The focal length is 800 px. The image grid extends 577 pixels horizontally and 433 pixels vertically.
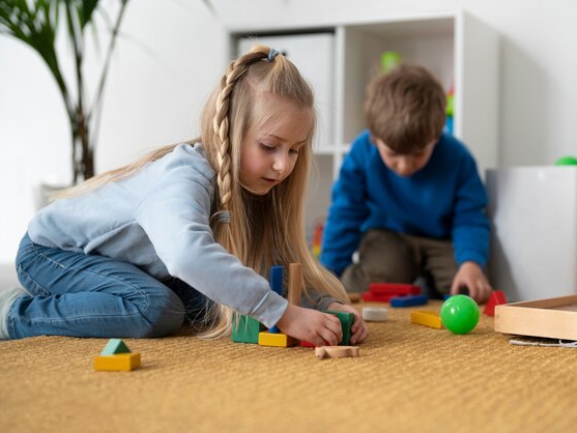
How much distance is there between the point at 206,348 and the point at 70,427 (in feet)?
1.36

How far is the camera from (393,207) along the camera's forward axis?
1999 millimetres

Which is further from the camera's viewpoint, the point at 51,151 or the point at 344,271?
the point at 51,151

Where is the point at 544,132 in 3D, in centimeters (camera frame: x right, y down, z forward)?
(72, -24, 223)

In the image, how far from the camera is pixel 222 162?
1.18m

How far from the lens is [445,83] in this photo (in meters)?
2.38

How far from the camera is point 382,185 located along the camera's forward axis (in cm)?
196

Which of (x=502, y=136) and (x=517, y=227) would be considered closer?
(x=517, y=227)

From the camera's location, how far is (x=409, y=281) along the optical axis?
2046mm

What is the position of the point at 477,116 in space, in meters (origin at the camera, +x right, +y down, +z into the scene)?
(0.51, -0.27, 2.15)

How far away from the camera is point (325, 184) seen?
2505mm

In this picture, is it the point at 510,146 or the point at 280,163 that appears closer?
the point at 280,163

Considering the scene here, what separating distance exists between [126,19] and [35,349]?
1.92 metres

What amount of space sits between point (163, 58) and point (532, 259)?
1.47 meters

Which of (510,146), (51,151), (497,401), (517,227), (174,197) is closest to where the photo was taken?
(497,401)

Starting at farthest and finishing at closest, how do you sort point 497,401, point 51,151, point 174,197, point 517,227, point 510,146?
point 51,151 → point 510,146 → point 517,227 → point 174,197 → point 497,401

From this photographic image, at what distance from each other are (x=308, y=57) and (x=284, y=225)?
1.09 m

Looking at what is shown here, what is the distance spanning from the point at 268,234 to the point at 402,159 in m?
0.60

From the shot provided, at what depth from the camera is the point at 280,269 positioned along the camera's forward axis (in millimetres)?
1171

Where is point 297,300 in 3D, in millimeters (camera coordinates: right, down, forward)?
(14, 124, 1173)

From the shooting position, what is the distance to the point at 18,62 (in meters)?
3.07

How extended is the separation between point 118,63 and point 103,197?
165 cm

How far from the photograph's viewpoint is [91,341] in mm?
1171
